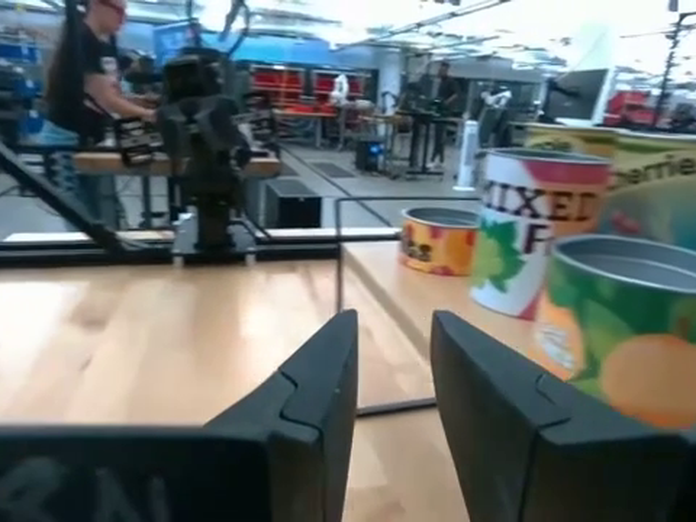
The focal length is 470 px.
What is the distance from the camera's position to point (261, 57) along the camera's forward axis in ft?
17.872

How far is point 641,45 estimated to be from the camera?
13.418 ft

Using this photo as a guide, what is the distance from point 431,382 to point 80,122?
7.161ft

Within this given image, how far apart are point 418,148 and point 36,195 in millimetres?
5316

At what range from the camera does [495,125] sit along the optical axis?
17.561 ft

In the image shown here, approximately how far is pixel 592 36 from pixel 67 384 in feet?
17.380

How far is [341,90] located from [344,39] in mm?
554

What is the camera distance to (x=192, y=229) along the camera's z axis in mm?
806

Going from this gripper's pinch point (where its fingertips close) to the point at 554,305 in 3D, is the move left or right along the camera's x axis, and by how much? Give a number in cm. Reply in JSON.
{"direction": "right", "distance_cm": 6.2}

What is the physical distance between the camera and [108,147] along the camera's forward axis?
201.0 cm

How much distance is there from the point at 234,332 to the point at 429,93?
17.899 feet

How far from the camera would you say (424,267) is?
0.315 m

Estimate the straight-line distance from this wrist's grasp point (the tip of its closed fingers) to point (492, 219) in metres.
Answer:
0.163

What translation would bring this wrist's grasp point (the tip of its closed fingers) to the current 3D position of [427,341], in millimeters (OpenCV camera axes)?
(26, 20, 116)

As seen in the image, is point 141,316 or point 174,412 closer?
point 174,412

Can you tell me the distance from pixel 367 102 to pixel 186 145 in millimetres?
5325

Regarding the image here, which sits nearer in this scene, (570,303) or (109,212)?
(570,303)

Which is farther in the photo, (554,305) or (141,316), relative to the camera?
(141,316)

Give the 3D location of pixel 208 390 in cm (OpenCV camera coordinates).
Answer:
(-12.5, 11.6, 41.9)

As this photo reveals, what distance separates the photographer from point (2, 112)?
5.156ft

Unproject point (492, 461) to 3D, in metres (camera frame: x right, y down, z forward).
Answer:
(0.022, 0.031, 0.072)

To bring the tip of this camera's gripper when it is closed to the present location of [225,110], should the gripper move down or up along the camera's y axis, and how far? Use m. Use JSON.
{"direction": "up", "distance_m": 0.192}

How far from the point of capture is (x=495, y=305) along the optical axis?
0.842 feet

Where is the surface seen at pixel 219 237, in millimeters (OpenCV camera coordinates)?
(-201, -37, 737)

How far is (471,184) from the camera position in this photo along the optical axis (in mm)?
5668

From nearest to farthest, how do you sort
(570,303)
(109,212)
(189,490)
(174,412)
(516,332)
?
(189,490)
(570,303)
(516,332)
(174,412)
(109,212)

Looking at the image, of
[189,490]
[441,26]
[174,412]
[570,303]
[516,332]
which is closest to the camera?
[189,490]
